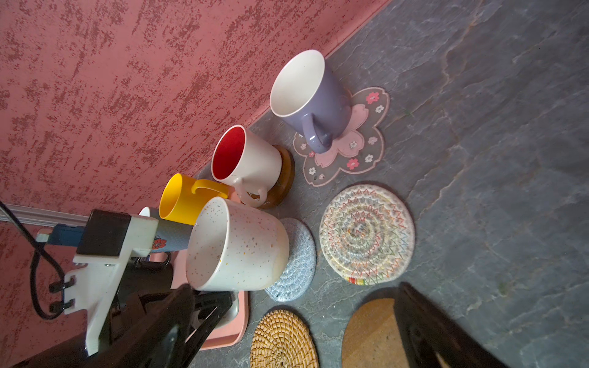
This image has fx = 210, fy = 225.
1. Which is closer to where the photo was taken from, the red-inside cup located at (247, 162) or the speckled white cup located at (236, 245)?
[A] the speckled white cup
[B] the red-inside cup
[A]
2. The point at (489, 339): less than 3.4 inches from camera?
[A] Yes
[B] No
[B]
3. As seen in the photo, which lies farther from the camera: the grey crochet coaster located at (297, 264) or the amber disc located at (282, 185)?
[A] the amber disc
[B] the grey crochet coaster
[A]
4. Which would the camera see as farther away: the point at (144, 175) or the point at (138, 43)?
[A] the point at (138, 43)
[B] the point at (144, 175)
[B]
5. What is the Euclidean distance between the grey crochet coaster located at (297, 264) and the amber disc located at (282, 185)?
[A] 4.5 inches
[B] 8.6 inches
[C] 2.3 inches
[A]
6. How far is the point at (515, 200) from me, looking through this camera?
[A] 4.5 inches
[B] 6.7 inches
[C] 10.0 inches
[B]
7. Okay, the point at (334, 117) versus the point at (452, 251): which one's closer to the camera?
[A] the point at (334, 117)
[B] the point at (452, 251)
[B]
